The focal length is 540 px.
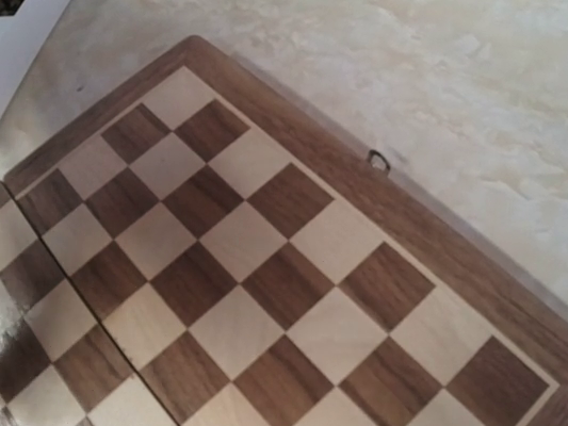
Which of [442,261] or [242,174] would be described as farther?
[242,174]

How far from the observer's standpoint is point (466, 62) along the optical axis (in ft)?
1.02

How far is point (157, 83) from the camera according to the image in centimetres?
30.2

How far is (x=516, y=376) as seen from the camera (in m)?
0.20

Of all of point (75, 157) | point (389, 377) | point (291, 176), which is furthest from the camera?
point (75, 157)

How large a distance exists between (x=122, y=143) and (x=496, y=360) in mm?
212

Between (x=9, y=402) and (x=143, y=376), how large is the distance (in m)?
0.07

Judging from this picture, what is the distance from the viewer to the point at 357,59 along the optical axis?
0.32 meters

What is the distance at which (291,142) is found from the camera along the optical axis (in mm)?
270

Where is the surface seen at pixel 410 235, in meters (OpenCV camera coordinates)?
(0.056, 0.010, 0.238)

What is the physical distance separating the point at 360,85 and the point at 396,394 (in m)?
0.18

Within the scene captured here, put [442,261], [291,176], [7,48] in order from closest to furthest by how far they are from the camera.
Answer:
[442,261], [291,176], [7,48]

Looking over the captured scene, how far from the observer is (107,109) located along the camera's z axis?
298 mm

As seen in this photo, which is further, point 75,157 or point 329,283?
point 75,157

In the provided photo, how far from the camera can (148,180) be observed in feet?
0.89

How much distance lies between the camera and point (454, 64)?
12.28 inches

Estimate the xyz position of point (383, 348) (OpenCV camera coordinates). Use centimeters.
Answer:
(4.0, 5.5, 21.5)

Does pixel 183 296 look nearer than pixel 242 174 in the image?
Yes

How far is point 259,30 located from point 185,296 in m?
0.19

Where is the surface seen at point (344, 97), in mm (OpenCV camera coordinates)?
(35, -67, 310)

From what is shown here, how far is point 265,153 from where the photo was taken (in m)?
0.27

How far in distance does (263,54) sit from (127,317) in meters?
0.19

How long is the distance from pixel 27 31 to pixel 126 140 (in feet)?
0.48
